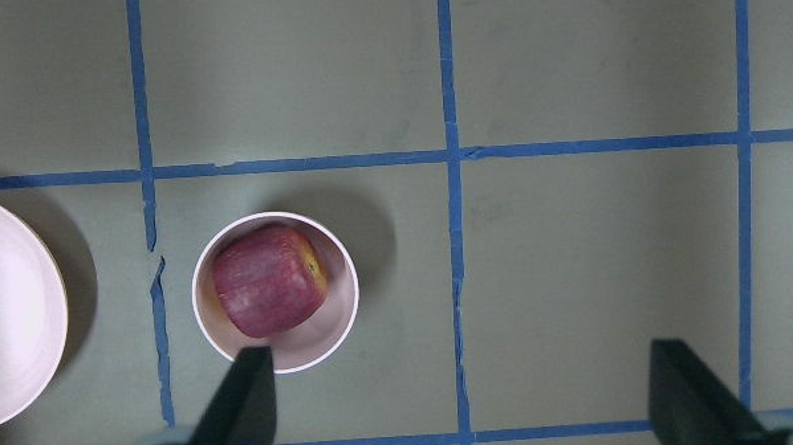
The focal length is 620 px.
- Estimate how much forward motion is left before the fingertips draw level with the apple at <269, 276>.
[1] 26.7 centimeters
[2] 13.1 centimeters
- 1
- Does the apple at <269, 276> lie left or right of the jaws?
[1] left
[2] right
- 1
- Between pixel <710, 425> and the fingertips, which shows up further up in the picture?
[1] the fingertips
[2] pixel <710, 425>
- 1
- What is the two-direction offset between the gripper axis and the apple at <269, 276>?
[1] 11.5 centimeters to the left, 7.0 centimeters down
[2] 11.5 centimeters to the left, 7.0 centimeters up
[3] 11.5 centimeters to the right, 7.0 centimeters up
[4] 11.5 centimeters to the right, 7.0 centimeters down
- 1
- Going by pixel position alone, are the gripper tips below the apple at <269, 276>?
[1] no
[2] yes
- 2
